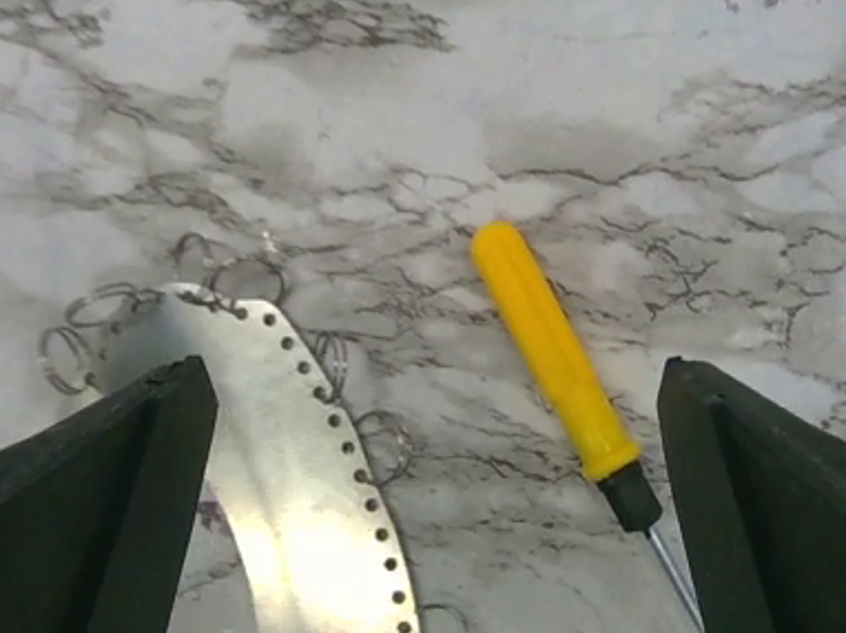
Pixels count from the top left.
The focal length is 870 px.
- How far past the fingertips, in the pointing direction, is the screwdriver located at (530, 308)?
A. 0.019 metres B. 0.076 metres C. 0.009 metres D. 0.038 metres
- B
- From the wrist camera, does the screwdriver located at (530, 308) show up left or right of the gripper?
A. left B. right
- B
